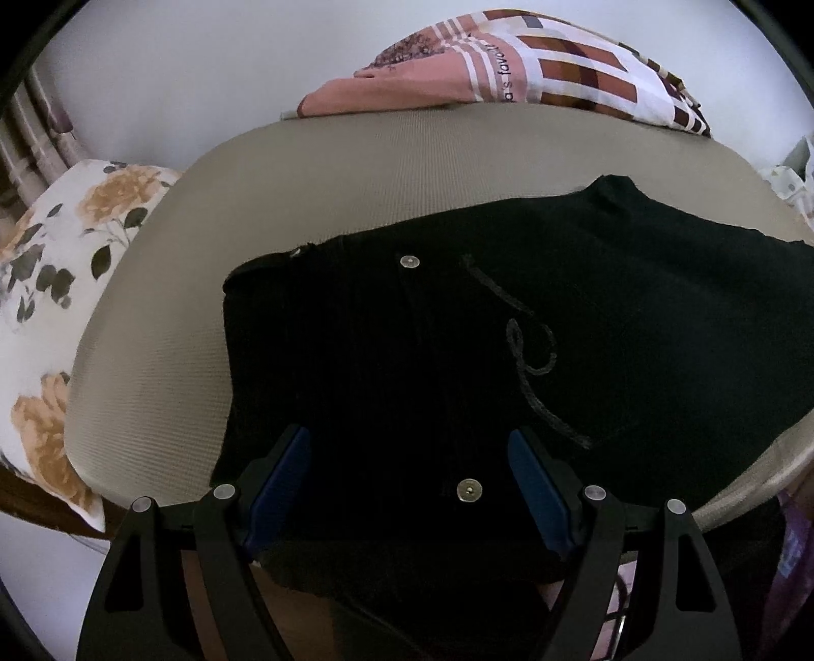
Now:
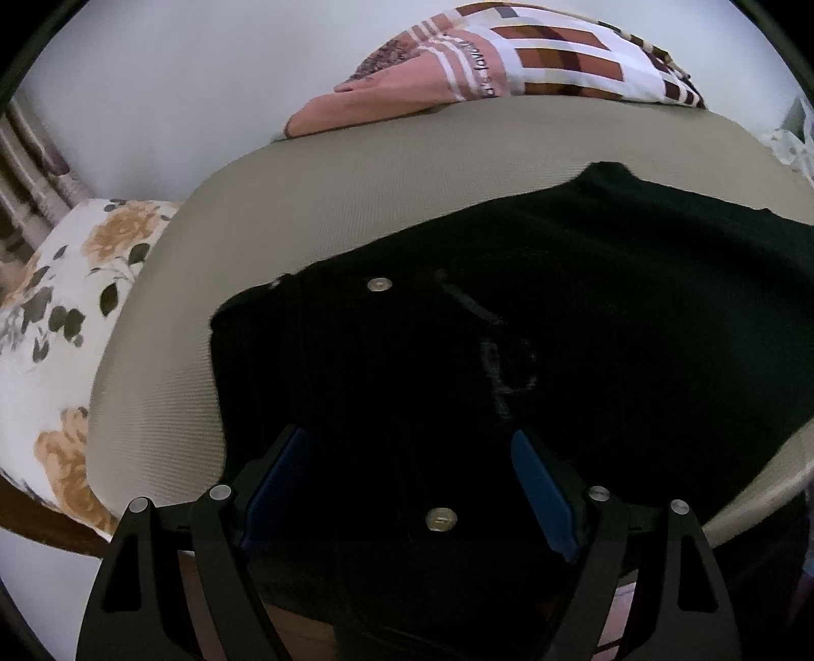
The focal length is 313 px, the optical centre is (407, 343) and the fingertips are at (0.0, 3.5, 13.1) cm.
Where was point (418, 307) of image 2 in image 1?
[444, 289]
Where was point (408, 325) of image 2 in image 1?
[434, 305]
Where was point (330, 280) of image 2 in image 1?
[357, 254]
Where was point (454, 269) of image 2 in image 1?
[480, 255]
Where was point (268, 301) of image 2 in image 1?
[288, 269]
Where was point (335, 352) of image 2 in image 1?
[360, 326]
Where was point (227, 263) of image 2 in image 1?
[233, 234]
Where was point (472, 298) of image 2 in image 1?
[497, 283]
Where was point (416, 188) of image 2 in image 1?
[434, 179]
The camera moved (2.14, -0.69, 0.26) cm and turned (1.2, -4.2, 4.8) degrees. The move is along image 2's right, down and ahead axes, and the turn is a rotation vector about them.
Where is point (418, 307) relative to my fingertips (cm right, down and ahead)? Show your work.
Same point in image 1: (444, 289)
Lens distortion: small
With the camera's turn undone = (444, 289) rotated by (-1.2, 4.2, -4.8) degrees = (463, 291)
Disparity in x = 463 - 418 = 45 px
Pixels from centre = 463 - 407 = 56 px
Depth = (focal length * move right - pixels from centre * move ahead) / disparity = (313 * 2.14 - 56 * 0.26) / 45 = (669.82 - 14.56) / 45 = 655.26 / 45 = 14.6 cm
Right of the camera = (x - centre x) * depth / focal length = (418 - 407) * 14.6 / 313 = 0.5 cm
Down from the camera = (y - centre y) * depth / focal length = (307 - 343) * 14.6 / 313 = -1.7 cm
From the fingertips = (right, down, depth) - fingertips = (0.5, -1.7, 14.6) - (0.0, 3.5, 13.1) = (0.5, -5.2, 1.5) cm
Between the fingers? no
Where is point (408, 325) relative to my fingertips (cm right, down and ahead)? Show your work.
Same point in image 1: (434, 305)
Lens distortion: small
With the camera's turn undone = (434, 305) rotated by (-1.2, 4.2, -4.8) degrees = (454, 308)
Disparity in x = 454 - 408 = 46 px
Pixels from centre = 454 - 407 = 47 px
Depth = (focal length * move right - pixels from centre * move ahead) / disparity = (313 * 2.14 - 47 * 0.26) / 46 = (669.82 - 12.22) / 46 = 657.6 / 46 = 14.3 cm
Right of the camera = (x - centre x) * depth / focal length = (408 - 407) * 14.3 / 313 = 0.0 cm
Down from the camera = (y - centre y) * depth / focal length = (325 - 343) * 14.3 / 313 = -0.8 cm
From the fingertips = (right, down, depth) - fingertips = (0.0, -0.8, 14.3) - (0.0, 3.5, 13.1) = (0.0, -4.3, 1.2) cm
Between the fingers? no
